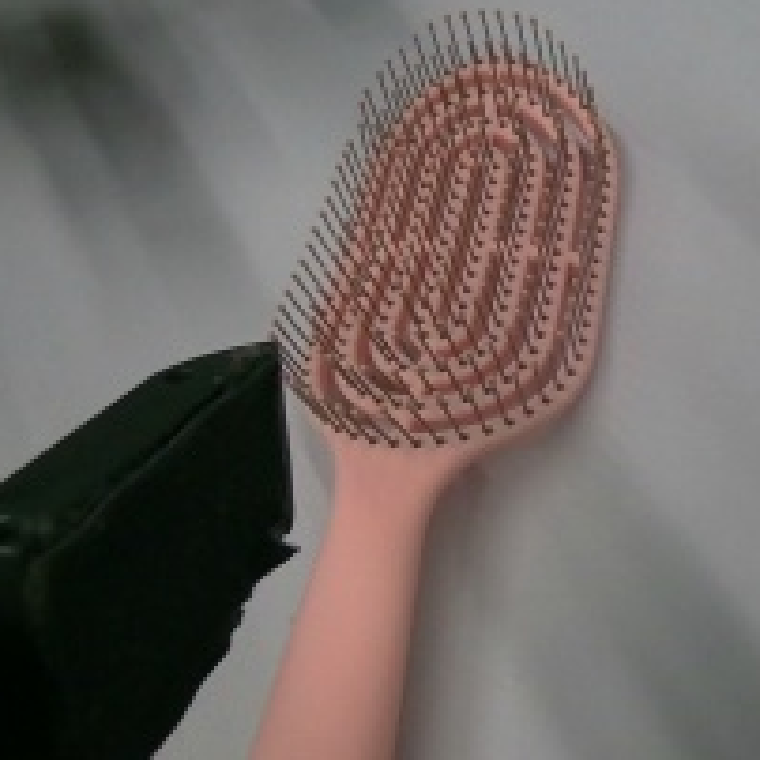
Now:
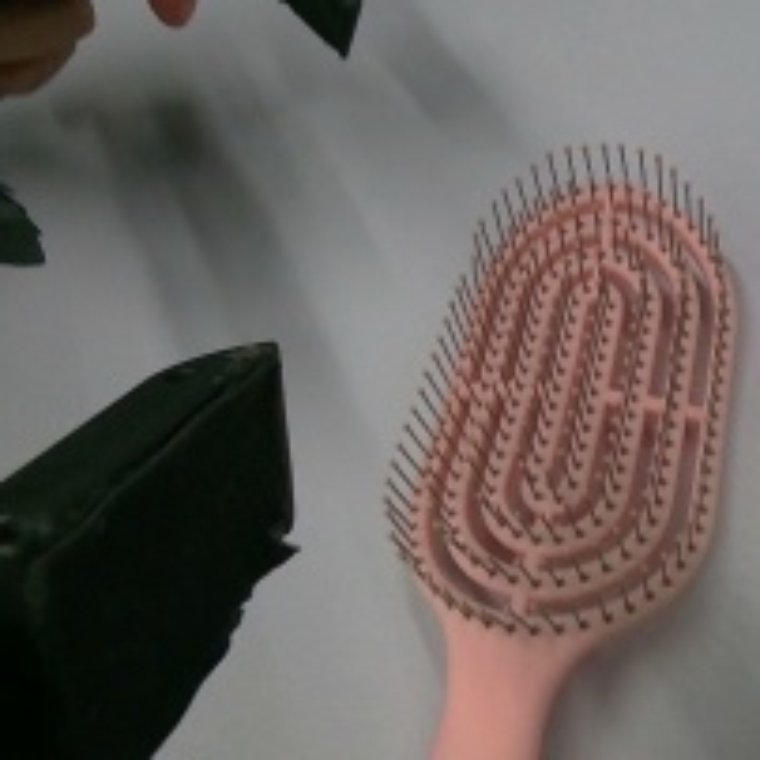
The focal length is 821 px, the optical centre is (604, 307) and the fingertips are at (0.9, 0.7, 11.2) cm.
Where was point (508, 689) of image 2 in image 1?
[391, 496]
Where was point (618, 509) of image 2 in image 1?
[501, 342]
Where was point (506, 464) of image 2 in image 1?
[394, 311]
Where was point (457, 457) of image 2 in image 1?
[349, 310]
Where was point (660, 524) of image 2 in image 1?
[540, 353]
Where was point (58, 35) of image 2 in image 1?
out of view
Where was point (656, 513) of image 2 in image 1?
[537, 344]
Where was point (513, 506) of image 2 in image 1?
[400, 344]
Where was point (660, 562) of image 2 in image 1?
[540, 384]
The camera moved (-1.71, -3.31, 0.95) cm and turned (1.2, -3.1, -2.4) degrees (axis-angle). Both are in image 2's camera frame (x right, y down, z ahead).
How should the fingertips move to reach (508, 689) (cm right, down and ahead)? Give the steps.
In image 1: (391, 496)
Lens distortion: small
Without the rotation = (391, 496) rotated by (-1.2, 3.1, 2.4) degrees = (429, 504)
Shift in y = 504 - 689 = -185 px
Pixels from centre = 504 - 307 = 197 px
Depth = (focal length * move down - pixels from centre * move ahead) / shift = (821 * (-3.31) - 197 * 0.95) / (-185) = (-2717.51 - 187.15) / (-185) = -2904.66 / (-185) = 15.7 cm
Right of the camera = (x - centre x) * depth / focal length = (508 - 604) * 15.7 / 821 = -1.8 cm
Down from the camera = (y - centre y) * depth / focal length = (689 - 307) * 15.7 / 821 = 7.3 cm
Offset = (right, down, depth) - fingertips = (-1.8, 7.3, 15.7) - (0.9, 0.7, 11.2) = (-2.7, 6.6, 4.5) cm
Would the fingertips close on that exact spot? no
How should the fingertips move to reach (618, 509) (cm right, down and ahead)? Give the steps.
In image 1: (501, 342)
Lens distortion: small
Without the rotation = (501, 342) rotated by (-1.2, 3.1, 2.4) degrees = (544, 356)
Shift in y = 356 - 509 = -153 px
Pixels from centre = 356 - 307 = 49 px
Depth = (focal length * move down - pixels from centre * move ahead) / shift = (821 * (-3.31) - 49 * 0.95) / (-153) = (-2717.51 - 46.55) / (-153) = -2764.06 / (-153) = 18.1 cm
Right of the camera = (x - centre x) * depth / focal length = (618 - 604) * 18.1 / 821 = 0.3 cm
Down from the camera = (y - centre y) * depth / focal length = (509 - 307) * 18.1 / 821 = 4.5 cm
Offset = (right, down, depth) - fingertips = (0.3, 4.5, 18.1) - (0.9, 0.7, 11.2) = (-0.6, 3.8, 6.9) cm
Would the fingertips close on that exact spot? no
